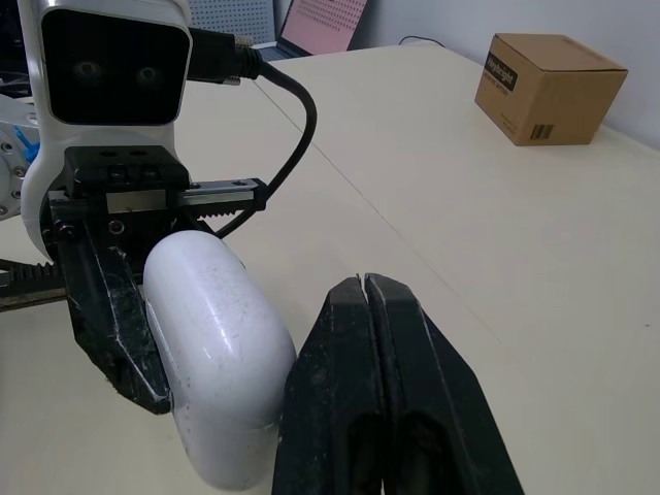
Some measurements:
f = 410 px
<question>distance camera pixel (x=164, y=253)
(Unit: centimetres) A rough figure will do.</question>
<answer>9 cm.</answer>
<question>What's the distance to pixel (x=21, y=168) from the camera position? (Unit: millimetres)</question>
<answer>194 mm.</answer>
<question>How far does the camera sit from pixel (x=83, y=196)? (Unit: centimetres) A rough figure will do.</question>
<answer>13 cm.</answer>
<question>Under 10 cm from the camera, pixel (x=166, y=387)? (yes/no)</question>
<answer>Yes.</answer>
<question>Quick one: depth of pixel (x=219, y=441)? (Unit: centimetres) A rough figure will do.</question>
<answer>7 cm.</answer>
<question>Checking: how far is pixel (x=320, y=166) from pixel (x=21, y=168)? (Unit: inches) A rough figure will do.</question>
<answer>11 in.</answer>
